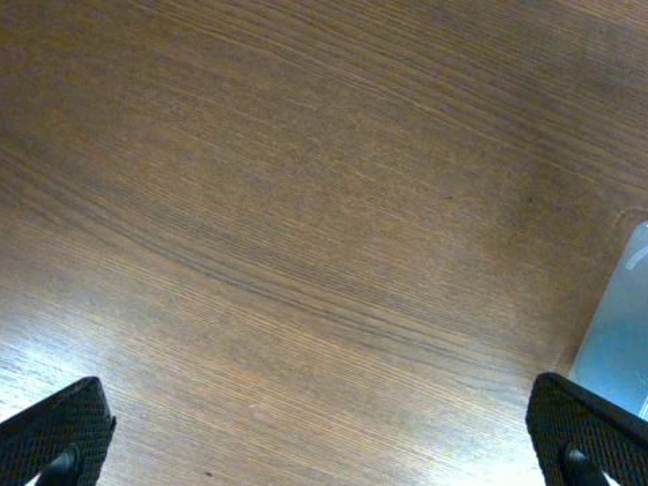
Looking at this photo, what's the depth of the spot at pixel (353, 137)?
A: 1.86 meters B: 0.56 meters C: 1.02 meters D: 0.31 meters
D: 0.31 meters
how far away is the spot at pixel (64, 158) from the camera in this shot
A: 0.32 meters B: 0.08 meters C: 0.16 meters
A: 0.32 meters
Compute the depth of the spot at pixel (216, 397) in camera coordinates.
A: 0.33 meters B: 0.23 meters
A: 0.33 meters
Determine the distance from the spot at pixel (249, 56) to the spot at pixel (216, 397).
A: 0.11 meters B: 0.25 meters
B: 0.25 meters
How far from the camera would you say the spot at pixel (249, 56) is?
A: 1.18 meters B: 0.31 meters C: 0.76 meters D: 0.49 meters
B: 0.31 meters
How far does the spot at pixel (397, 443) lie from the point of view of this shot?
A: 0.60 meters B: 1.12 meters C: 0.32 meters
C: 0.32 meters
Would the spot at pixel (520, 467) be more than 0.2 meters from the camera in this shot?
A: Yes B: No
A: Yes
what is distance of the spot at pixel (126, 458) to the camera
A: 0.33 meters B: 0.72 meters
A: 0.33 meters
